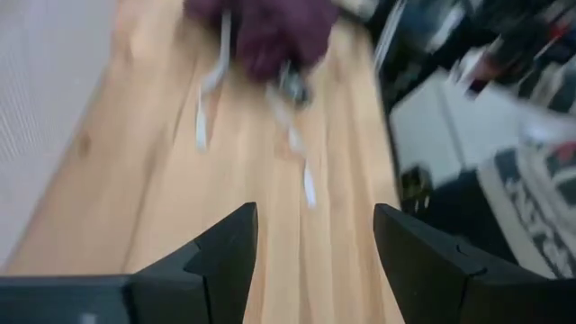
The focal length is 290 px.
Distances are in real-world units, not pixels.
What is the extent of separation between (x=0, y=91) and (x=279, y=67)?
41.2 centimetres

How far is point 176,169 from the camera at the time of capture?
383 millimetres

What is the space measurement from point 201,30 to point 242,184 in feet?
1.071

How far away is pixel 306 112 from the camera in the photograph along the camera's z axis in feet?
1.883

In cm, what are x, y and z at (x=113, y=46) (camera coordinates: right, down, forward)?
(-26.7, -18.1, 43.6)

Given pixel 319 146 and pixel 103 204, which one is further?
pixel 319 146

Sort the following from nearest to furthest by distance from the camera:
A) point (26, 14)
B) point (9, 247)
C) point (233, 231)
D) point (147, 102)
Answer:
point (233, 231), point (26, 14), point (9, 247), point (147, 102)

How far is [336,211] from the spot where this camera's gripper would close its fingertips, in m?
0.374

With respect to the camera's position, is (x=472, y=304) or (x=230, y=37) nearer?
(x=472, y=304)

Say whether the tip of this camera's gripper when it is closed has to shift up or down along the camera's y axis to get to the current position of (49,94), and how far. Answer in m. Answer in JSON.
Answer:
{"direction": "up", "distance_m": 0.076}

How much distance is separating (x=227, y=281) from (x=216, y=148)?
1.232ft

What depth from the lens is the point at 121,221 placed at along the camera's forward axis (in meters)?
0.315

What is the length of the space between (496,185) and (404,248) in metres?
0.530

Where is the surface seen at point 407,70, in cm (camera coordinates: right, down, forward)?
(39.5, -32.2, 98.0)

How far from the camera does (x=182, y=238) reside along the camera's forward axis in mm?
338

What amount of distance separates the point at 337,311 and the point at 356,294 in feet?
0.142

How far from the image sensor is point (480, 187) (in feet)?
1.712

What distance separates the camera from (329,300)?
37.9 cm

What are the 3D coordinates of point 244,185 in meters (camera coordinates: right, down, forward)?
(-0.066, 0.029, 0.418)

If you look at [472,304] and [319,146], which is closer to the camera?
[472,304]

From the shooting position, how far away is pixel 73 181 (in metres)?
0.315

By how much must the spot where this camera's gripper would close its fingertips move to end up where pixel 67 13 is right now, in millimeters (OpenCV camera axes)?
(-176, -132, 104)

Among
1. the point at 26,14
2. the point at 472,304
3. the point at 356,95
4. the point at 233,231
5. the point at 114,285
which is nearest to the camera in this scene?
the point at 114,285

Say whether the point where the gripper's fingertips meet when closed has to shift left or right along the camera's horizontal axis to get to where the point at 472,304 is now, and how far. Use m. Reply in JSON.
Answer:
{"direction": "right", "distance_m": 0.026}

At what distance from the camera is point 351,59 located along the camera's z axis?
30.26 inches

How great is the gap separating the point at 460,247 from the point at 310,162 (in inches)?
17.24

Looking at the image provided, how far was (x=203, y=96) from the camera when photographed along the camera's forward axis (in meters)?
0.470
